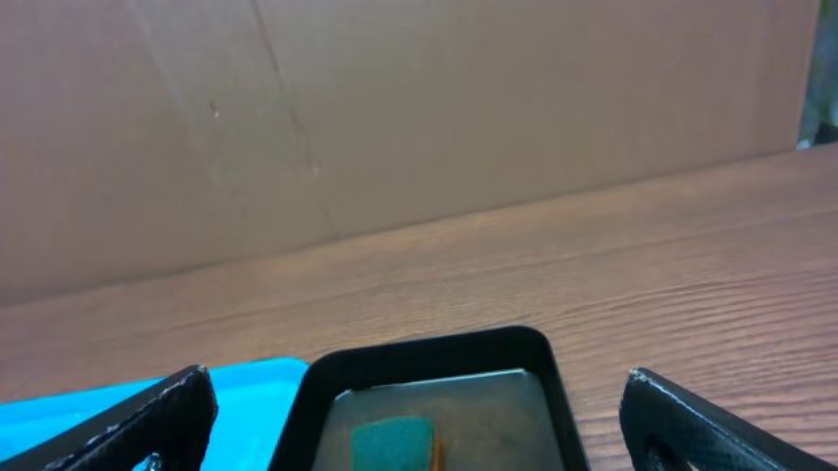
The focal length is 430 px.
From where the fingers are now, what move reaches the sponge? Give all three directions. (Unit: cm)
left: 1, down: 16, forward: 12
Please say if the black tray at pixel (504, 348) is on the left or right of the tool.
right
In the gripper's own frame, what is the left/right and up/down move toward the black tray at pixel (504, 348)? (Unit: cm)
right: 7, down: 15
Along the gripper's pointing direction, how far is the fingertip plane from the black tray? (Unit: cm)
19
